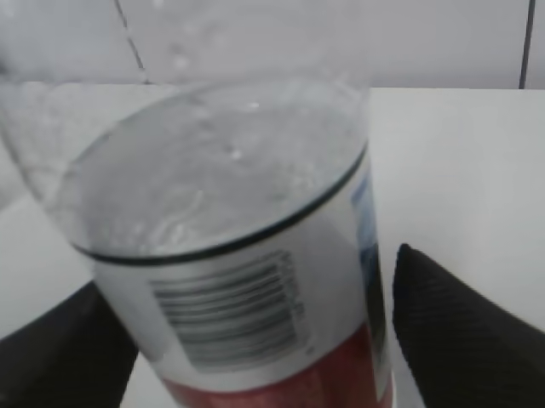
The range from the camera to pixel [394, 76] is 38.5 centimetres.
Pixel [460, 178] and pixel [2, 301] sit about 28.6 centimetres from each other.
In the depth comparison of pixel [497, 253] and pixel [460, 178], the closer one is pixel [497, 253].
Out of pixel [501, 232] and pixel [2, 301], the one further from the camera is pixel [2, 301].
